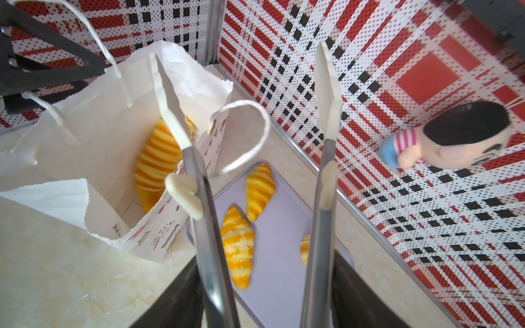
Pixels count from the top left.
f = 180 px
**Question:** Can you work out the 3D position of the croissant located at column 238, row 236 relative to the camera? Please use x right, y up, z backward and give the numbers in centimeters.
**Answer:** [-5.4, -14.3, -37.6]

